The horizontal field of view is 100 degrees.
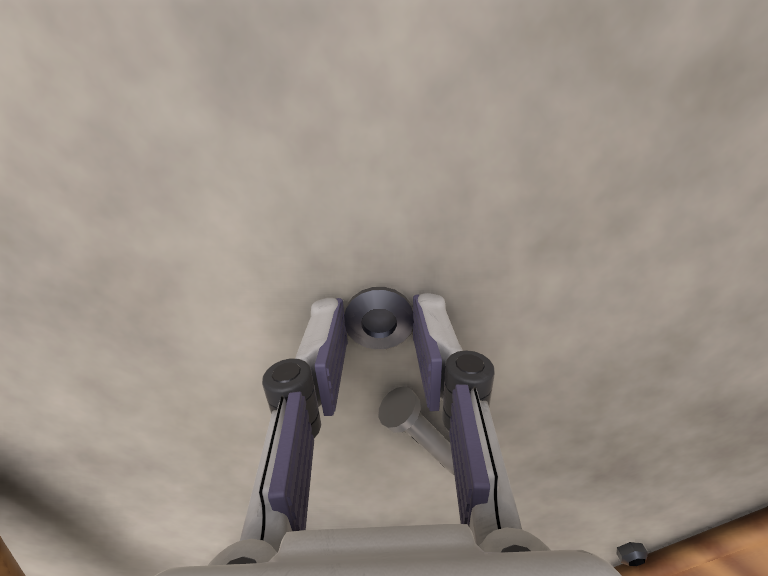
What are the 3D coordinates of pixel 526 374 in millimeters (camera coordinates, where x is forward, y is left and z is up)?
(166, -74, -45)

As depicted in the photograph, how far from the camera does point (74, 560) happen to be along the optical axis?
24.9cm

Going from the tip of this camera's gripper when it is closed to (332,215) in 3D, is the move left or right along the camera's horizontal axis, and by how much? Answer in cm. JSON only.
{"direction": "left", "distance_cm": 1.8}

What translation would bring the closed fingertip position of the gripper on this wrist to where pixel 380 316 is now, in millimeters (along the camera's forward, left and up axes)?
(12, 0, 8)

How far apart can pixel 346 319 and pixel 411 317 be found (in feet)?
0.095

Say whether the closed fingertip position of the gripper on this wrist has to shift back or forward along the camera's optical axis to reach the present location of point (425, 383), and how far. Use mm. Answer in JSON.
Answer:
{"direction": "back", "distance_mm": 19}

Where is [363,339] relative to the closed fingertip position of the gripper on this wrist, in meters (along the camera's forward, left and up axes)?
(0.013, 0.008, -0.003)

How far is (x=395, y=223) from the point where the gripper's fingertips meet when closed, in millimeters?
47

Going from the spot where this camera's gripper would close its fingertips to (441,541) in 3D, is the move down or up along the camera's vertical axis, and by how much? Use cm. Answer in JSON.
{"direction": "down", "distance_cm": 2.0}

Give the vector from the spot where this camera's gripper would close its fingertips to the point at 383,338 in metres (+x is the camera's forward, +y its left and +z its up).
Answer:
(0.012, -0.002, -0.002)

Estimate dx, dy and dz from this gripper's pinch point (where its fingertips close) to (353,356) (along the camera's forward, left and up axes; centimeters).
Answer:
(2.4, 1.3, -1.3)

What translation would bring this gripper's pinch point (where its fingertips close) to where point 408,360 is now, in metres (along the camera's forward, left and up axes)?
(0.026, -0.014, -0.015)

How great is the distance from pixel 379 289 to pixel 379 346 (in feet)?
0.097

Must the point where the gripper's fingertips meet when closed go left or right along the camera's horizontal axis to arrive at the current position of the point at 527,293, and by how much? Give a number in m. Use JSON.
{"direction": "right", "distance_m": 0.066}

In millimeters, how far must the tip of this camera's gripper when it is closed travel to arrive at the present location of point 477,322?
48

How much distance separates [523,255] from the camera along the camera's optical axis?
135 millimetres

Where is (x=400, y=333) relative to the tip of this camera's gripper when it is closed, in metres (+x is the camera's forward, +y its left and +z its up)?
(0.012, -0.009, 0.000)

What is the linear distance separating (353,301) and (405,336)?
0.098ft

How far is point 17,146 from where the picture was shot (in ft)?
0.366

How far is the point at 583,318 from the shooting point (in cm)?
15.0
